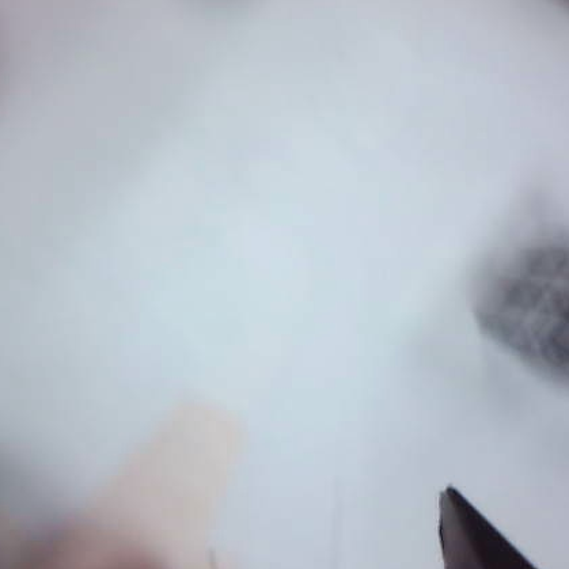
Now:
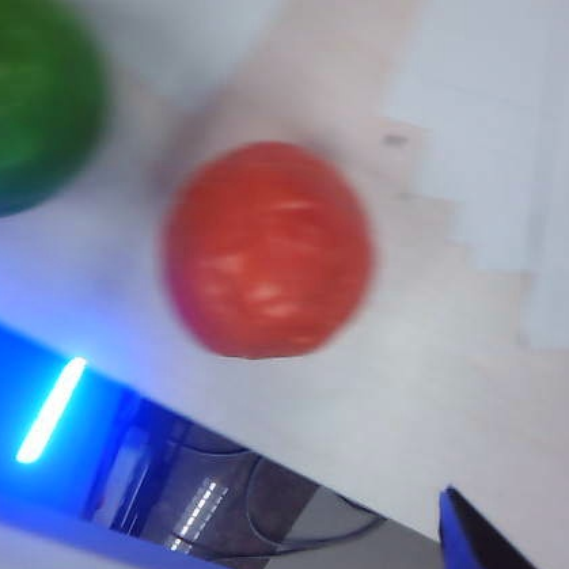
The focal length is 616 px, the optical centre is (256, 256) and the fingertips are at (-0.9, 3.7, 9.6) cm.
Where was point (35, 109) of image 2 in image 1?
out of view
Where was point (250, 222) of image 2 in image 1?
out of view
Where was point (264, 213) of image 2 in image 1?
out of view
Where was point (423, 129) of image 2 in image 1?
[239, 551]
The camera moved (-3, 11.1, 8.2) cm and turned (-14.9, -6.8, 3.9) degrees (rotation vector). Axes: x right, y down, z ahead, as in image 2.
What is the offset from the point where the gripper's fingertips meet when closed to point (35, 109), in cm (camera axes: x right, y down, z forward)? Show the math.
Same point in image 1: out of view, so can't triangulate
Depth by eye ≈ 18.1 cm
Right of the camera = (x - centre x) × depth / focal length = (35 - 256) × 18.1 / 616 = -6.5 cm
Down from the camera = (y - centre y) × depth / focal length = (109 - 256) × 18.1 / 616 = -4.3 cm
From the fingertips = (right, down, depth) - fingertips = (-6.5, -4.3, 18.1) - (-0.9, 3.7, 9.6) = (-5.6, -8.0, 8.5) cm
Would the fingertips close on that exact spot? no
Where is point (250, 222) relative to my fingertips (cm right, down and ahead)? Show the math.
Same point in image 1: out of view, so can't triangulate
Depth by eye ≈ 19.3 cm
Right of the camera = (x - centre x) × depth / focal length = (250 - 256) × 19.3 / 616 = -0.2 cm
Down from the camera = (y - centre y) × depth / focal length = (222 - 256) × 19.3 / 616 = -1.1 cm
From the fingertips = (right, down, depth) - fingertips = (-0.2, -1.1, 19.3) - (-0.9, 3.7, 9.6) = (0.7, -4.8, 9.7) cm
Would the fingertips close on that exact spot? no
